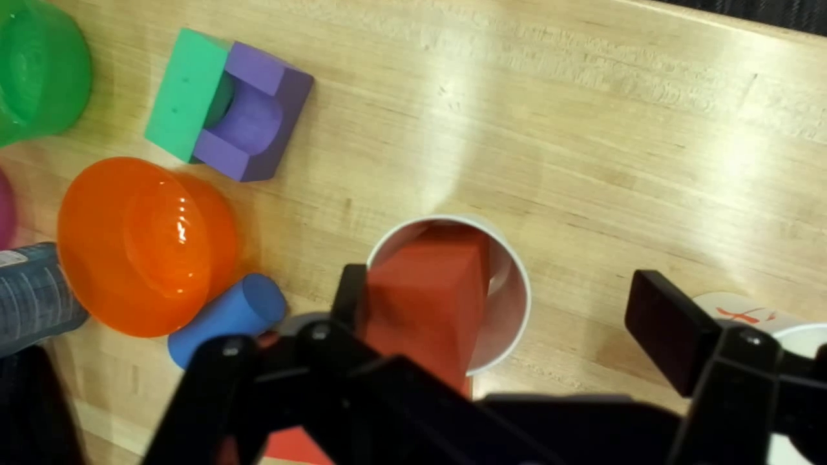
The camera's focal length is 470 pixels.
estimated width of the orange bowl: 12 cm
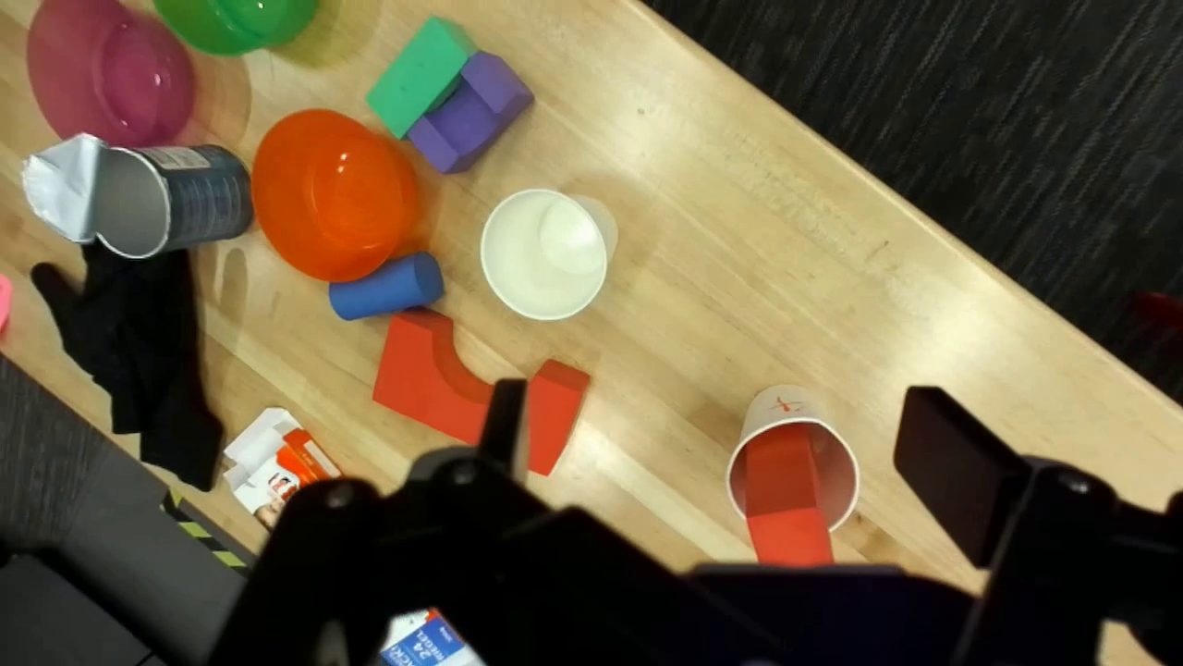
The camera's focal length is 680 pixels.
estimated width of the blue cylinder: 3 cm
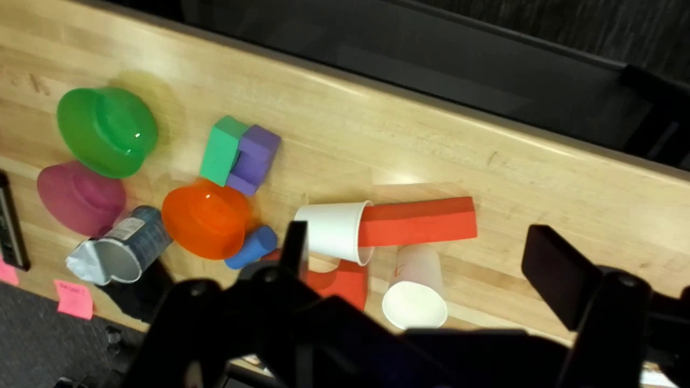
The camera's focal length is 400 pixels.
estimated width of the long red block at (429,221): 5 cm
